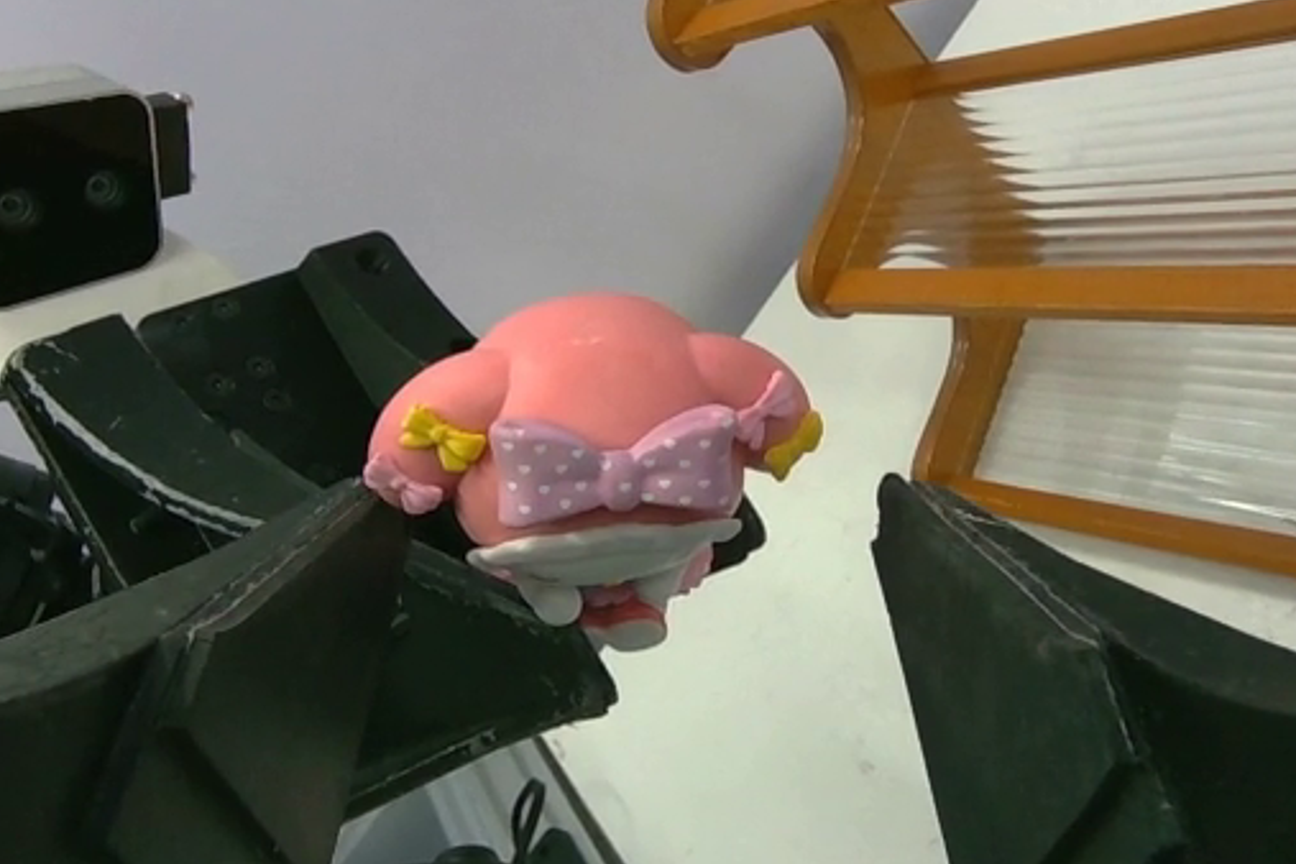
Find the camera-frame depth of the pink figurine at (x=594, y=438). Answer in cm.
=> 12.1cm
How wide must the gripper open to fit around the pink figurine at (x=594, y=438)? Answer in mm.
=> 40mm
